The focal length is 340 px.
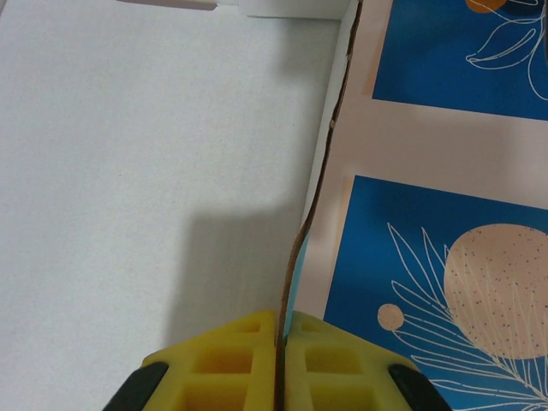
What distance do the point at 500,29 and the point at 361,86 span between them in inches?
8.54

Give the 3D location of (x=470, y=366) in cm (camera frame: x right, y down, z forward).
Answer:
(25.9, 21.0, 43.5)

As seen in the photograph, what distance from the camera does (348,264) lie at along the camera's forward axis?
49.0cm

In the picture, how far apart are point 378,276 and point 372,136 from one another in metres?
0.210

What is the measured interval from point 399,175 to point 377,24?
0.838ft

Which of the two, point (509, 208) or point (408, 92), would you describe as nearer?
point (509, 208)

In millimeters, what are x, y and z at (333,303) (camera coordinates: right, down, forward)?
(88, 141, 485)

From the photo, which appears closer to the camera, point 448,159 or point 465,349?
point 465,349

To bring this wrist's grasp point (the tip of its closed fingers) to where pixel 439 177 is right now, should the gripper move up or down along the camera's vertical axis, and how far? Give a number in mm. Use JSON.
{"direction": "up", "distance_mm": 74}

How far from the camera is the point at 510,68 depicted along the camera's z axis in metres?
0.487

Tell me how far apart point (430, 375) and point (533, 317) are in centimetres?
15.2

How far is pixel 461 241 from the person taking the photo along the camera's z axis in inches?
18.21

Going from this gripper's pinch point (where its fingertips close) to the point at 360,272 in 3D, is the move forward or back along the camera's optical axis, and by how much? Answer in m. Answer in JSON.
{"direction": "forward", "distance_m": 0.391}

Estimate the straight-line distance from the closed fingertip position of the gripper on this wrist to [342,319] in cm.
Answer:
41.8

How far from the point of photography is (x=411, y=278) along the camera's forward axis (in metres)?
0.469

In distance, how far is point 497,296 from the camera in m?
0.442

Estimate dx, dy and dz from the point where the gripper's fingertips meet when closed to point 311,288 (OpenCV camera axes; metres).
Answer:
(0.056, 0.088, 0.401)

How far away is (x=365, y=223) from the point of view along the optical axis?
1.622 feet

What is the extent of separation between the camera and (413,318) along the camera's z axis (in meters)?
0.460

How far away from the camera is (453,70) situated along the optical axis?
19.86 inches

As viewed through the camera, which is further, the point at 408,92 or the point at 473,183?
the point at 408,92

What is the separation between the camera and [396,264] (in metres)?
0.476

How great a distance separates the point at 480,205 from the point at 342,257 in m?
0.205

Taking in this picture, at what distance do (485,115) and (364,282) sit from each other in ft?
0.984

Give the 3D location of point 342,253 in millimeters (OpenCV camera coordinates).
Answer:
(104, 70, 494)
